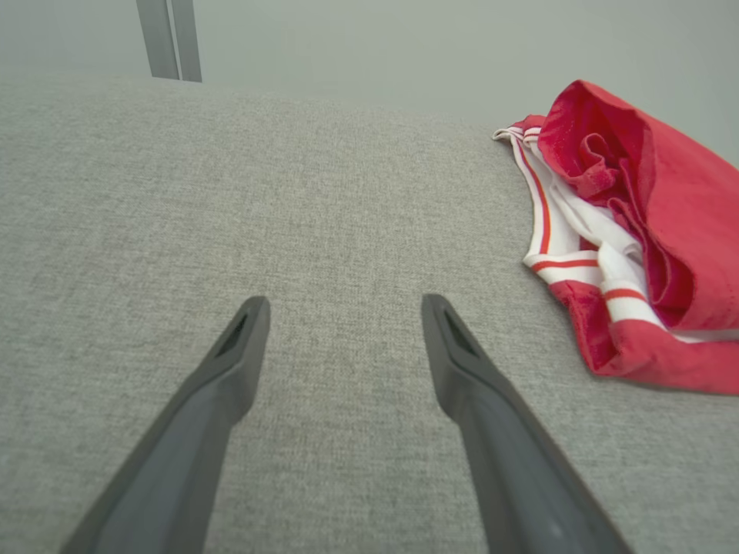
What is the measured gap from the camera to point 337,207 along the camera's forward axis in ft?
0.59

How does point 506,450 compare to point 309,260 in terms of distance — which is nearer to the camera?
point 506,450

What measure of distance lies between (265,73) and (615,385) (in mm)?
585

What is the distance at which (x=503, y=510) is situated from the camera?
0.06 m

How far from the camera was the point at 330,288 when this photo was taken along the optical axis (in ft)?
0.47

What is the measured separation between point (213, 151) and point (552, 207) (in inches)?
7.11

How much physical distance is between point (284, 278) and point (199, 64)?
0.55 meters

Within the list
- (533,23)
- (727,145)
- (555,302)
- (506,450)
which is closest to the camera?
(506,450)

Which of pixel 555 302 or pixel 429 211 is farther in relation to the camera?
pixel 429 211

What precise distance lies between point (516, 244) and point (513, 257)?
10 mm

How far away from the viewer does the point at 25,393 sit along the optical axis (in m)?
0.10

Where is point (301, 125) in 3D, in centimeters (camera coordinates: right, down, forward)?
(-4.3, -9.6, 23.7)

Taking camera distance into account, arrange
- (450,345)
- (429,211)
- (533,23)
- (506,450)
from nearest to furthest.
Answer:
(506,450) < (450,345) < (429,211) < (533,23)

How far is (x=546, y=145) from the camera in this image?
0.23m

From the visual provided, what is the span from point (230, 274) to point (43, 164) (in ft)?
0.38

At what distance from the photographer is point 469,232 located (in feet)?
0.60

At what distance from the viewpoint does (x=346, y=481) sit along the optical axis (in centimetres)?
9.9

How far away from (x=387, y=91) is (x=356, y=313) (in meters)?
0.53

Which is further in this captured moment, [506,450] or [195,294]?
[195,294]

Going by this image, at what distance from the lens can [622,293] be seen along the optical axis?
14.2cm

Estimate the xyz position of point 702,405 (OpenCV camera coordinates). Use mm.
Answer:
(117, 45, 142)

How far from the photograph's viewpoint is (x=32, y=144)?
17.1cm

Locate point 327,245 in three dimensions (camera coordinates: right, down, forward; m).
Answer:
(-0.017, -0.013, 0.158)
